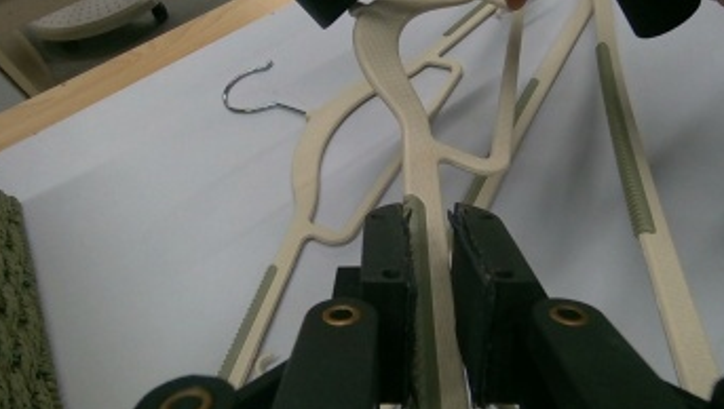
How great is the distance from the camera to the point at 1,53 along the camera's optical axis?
1.165 meters

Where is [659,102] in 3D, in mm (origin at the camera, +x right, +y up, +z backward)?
(168, 58, -251)

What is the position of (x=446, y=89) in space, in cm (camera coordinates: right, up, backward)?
(5.3, 7.2, -28.6)

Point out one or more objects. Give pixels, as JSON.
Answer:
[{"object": "top hanger", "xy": [412, 163]}]

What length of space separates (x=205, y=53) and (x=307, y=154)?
0.510 feet

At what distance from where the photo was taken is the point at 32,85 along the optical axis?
125.1 centimetres

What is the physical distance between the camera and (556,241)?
0.209 m

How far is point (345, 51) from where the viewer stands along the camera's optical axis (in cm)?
33.4

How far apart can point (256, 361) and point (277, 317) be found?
2.2 centimetres

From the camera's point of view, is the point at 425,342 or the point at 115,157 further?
the point at 115,157

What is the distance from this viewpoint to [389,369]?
0.080 metres

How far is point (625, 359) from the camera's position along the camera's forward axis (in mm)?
59

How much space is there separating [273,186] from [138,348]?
0.350ft

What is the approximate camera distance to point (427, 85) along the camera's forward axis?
0.970 feet

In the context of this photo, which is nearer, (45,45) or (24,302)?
(24,302)

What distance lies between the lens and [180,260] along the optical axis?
9.63 inches

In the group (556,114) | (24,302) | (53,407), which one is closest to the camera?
(53,407)

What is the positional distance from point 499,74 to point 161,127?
227 millimetres
